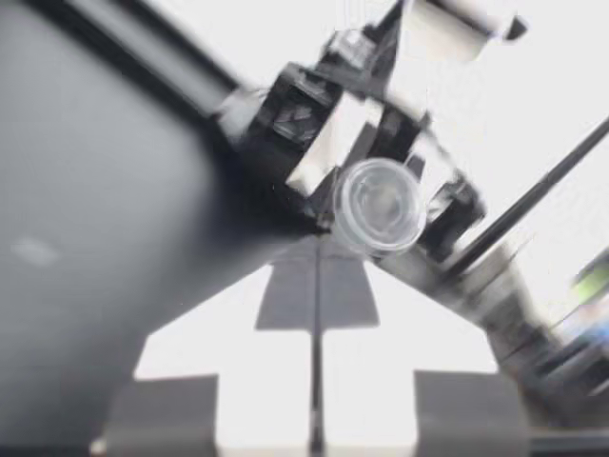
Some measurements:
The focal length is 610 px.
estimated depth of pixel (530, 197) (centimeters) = 83.0
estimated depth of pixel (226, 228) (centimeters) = 55.0
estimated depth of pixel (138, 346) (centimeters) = 38.2
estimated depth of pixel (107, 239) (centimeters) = 43.2
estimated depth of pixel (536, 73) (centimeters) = 89.9
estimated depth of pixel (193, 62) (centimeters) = 78.6
